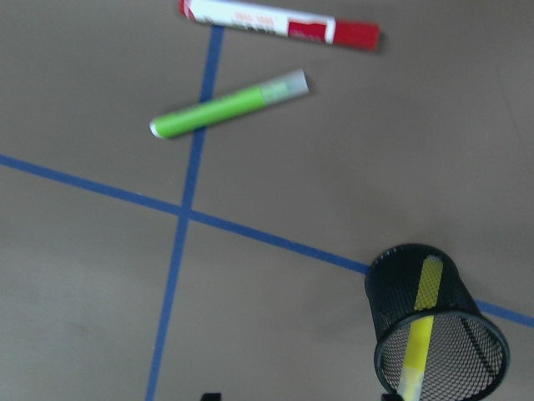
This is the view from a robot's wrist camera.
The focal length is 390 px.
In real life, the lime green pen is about 13 cm long.
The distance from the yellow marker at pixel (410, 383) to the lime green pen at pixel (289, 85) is 24 cm.
